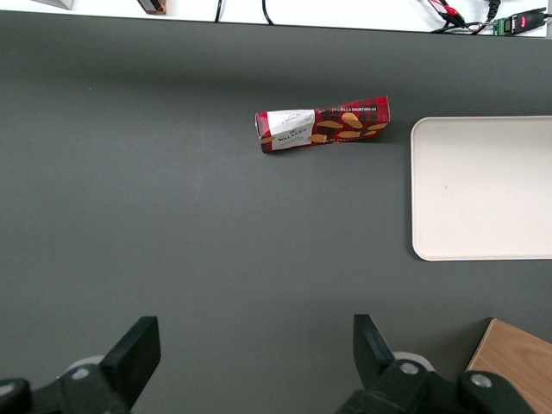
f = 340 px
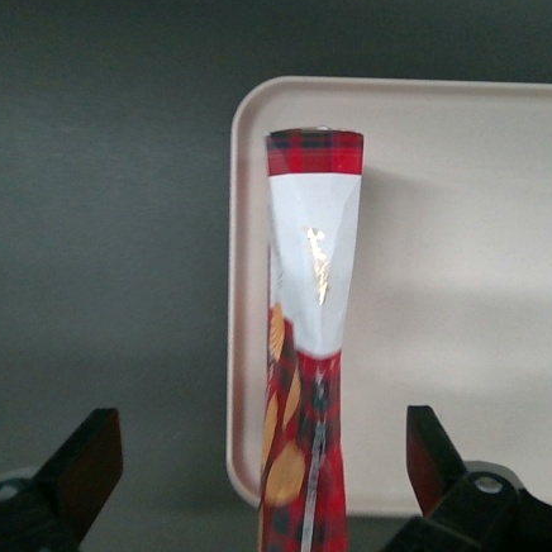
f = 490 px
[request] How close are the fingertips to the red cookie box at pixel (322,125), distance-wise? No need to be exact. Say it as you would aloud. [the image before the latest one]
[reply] Forty-four centimetres.
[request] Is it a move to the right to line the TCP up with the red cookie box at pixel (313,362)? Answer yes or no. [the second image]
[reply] Yes.
